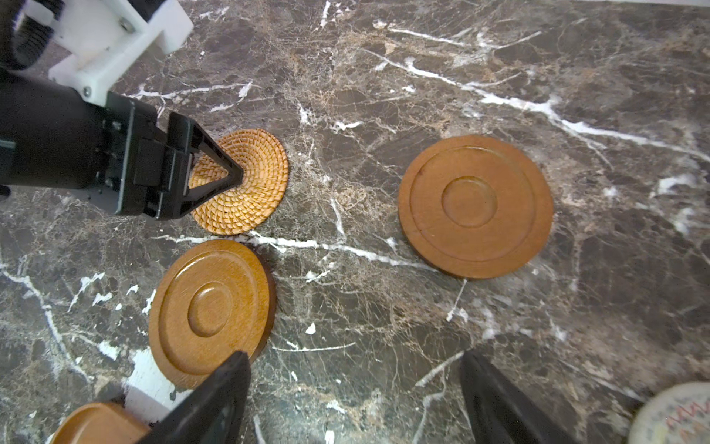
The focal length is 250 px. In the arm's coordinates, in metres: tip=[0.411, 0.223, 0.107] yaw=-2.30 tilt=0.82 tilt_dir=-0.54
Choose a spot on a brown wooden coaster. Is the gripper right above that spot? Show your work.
Brown wooden coaster: pixel (213, 309)
Where the gripper would land: (375, 340)
Offset right in the picture ≈ -0.137 m
Offset up in the picture ≈ 0.021 m
Picture right, in the arm's axes = (cos(yaw), sin(yaw)) = (cos(-2.30), sin(-2.30)) = (-0.666, -0.746)
Picture up, in the arm's axes = (-sin(yaw), cos(yaw)) = (0.746, -0.666)
Move = offset right × picture right + offset up × picture up = -0.137 × (-0.666, -0.746) + 0.021 × (0.746, -0.666) = (0.107, 0.088) m
Target = tip + move = (0.411, 0.223) + (0.107, 0.088) = (0.518, 0.311) m
Length of the move = √(0.107² + 0.088²) = 0.139 m
Lined up (within 0.02 m)? 0.139 ≥ 0.02, so no
